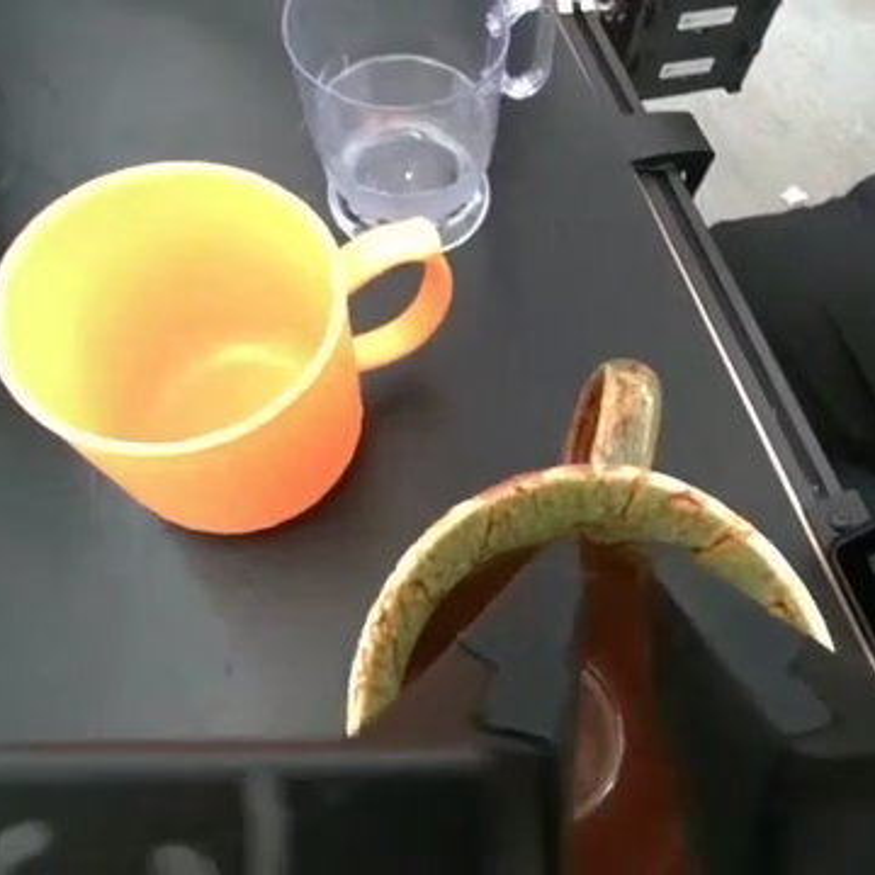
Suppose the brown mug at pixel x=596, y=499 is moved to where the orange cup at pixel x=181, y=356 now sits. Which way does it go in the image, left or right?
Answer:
Left
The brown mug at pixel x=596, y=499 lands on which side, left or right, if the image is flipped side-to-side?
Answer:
Left
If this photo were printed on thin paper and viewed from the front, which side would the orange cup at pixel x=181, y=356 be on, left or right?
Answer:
Left
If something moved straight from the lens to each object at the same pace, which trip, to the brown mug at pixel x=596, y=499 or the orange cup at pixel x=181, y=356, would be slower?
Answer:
The orange cup
